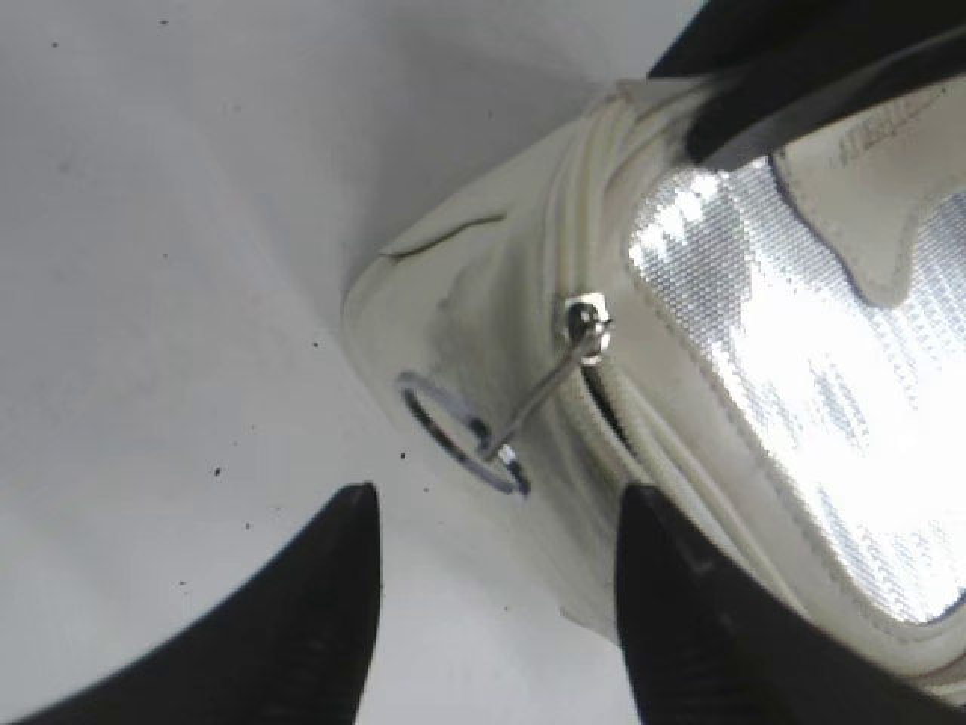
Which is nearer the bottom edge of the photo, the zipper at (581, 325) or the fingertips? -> the fingertips
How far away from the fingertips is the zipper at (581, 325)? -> 4.0 cm
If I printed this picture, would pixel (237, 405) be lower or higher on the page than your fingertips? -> higher
